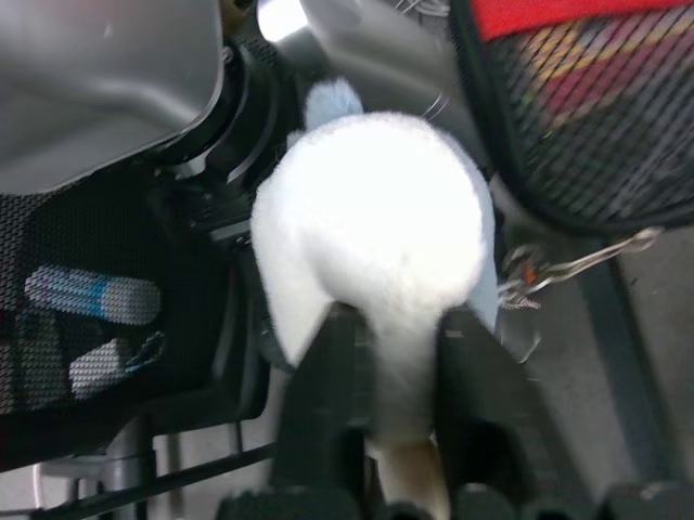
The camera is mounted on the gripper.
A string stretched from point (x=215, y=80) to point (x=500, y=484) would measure 15.5 cm.
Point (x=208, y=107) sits 16.1 cm from the camera.
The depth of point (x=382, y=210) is 8.1 cm.
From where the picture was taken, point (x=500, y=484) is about 6.1 cm away.
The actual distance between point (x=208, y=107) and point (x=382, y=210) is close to 11.0 cm.
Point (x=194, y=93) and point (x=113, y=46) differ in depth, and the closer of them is point (x=113, y=46).
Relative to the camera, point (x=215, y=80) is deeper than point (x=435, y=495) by 8.2 cm.
